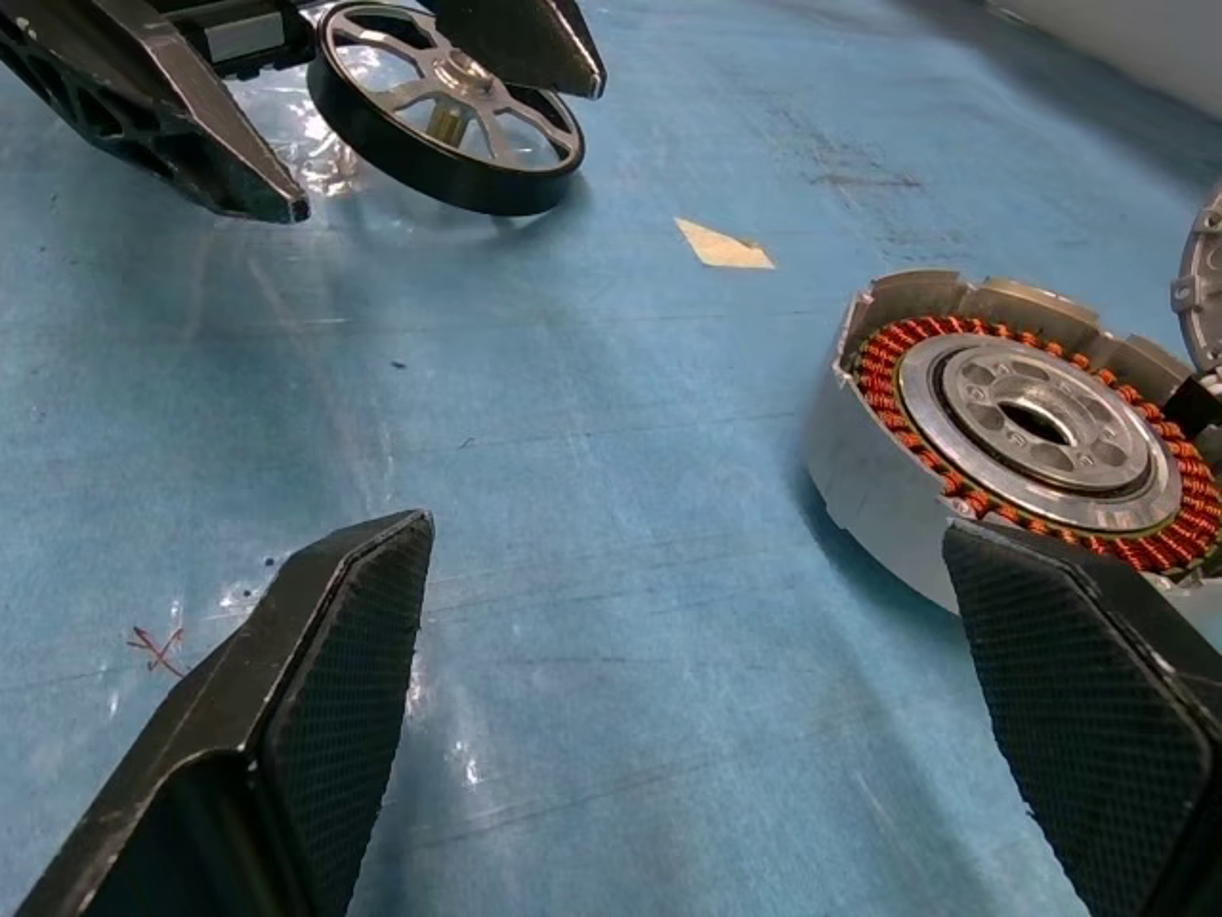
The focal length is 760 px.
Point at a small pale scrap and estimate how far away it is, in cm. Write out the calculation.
Pixel: (722, 245)
Edges: (684, 238), (766, 268)
Apparent size = √((766 − 684)² + (268 − 238)²) = 87 px
Real size ≈ 3.1 cm
Distance = focal length × real size / apparent size = 760 × 3.1 / 87 = 27.1 cm
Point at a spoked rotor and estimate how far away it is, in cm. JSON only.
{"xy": [445, 128], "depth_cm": 23.0}
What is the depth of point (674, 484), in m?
0.187
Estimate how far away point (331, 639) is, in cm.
7.0
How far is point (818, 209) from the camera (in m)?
0.304
